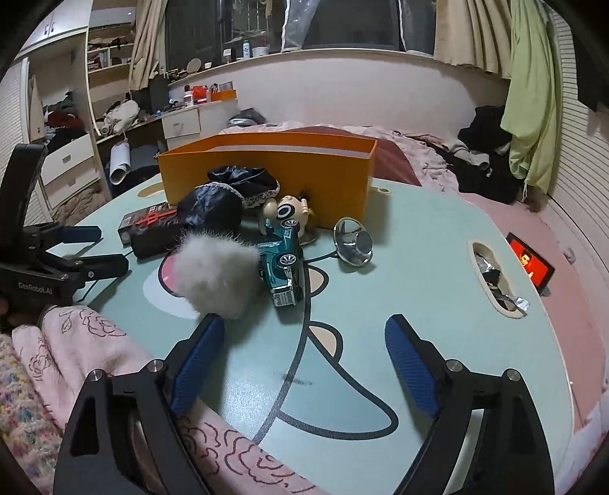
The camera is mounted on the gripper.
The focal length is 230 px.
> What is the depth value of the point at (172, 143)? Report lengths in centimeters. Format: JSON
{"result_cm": 131.0}
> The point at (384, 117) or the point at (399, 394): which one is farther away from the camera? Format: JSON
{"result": "point at (384, 117)"}
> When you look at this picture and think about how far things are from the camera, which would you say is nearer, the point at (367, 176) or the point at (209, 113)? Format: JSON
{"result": "point at (367, 176)"}
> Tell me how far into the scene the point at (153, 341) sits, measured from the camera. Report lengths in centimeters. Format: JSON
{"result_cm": 10.8}
